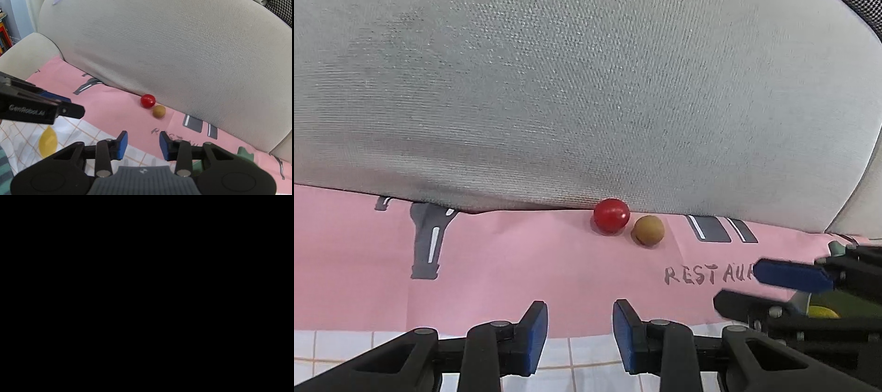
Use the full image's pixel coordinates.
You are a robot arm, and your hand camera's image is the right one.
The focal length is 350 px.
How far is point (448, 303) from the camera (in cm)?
21.8
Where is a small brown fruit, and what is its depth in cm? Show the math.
Position in the image: (648, 230)
Endpoints: (636, 243), (660, 219)
Apparent span = sqrt((660 - 636)**2 + (243 - 219)**2) = 34 px
Actual span ~ 3.1 cm
Distance = focal length * actual span / apparent span = 350 * 3.1 / 34 = 31.9 cm
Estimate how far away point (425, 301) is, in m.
0.211
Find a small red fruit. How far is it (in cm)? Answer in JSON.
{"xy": [611, 215], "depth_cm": 30.6}
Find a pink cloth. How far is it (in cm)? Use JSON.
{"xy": [346, 269], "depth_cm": 21.1}
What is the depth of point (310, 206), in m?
0.235
